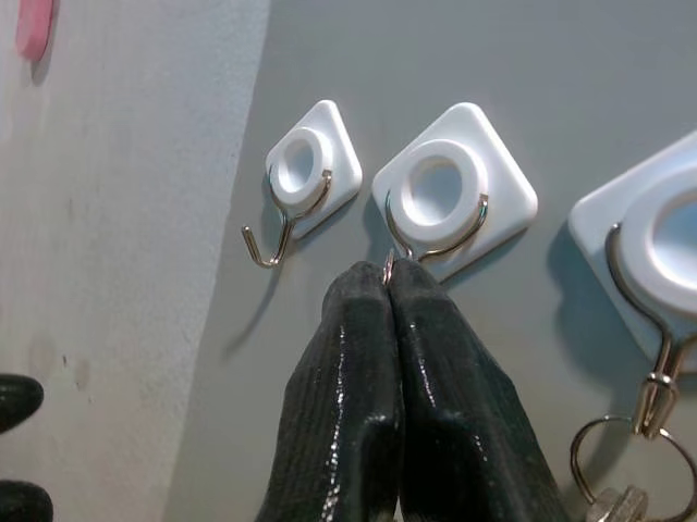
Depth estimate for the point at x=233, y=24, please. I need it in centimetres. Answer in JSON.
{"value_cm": 22}

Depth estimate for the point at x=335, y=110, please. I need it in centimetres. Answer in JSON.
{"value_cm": 16}

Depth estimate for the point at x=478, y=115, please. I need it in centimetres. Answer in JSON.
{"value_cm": 12}

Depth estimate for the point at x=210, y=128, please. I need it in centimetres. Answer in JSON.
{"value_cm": 22}

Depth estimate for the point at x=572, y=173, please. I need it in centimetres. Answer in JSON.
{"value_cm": 10}

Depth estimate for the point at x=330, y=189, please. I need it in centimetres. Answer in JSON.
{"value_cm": 15}

